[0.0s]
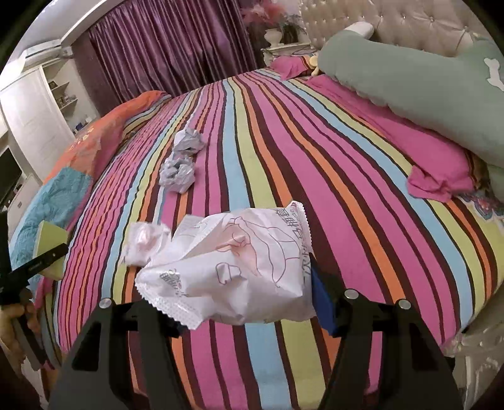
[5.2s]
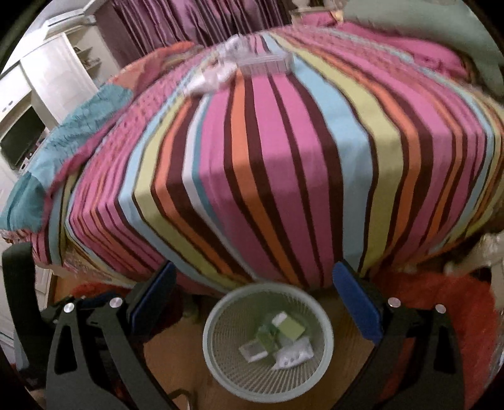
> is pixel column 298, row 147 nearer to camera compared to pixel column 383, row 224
yes
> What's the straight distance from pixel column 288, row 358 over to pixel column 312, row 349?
approximately 60 millimetres
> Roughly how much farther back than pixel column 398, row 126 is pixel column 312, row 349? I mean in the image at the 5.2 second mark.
approximately 208 millimetres
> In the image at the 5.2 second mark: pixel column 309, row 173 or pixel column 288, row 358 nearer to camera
pixel column 309, row 173
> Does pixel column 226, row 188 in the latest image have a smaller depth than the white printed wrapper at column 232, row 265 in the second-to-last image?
no
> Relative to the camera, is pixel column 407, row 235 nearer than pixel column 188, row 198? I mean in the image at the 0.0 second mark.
yes
